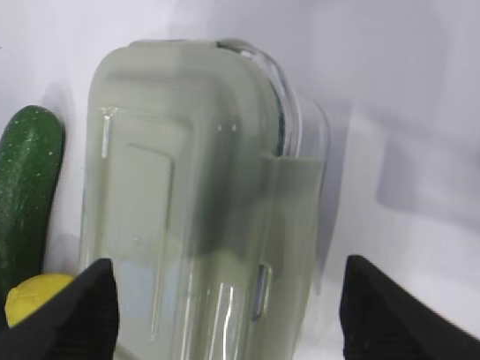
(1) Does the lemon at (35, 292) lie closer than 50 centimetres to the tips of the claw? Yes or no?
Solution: yes
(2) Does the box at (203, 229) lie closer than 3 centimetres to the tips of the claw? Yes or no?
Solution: yes
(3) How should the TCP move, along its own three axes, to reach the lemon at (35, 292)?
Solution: 11.9 centimetres left / 9.8 centimetres down / 13.1 centimetres forward
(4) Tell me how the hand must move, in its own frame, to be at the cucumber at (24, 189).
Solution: 13.9 centimetres left / 5.0 centimetres down / 18.5 centimetres forward
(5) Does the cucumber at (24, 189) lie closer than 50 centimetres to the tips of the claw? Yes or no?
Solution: yes
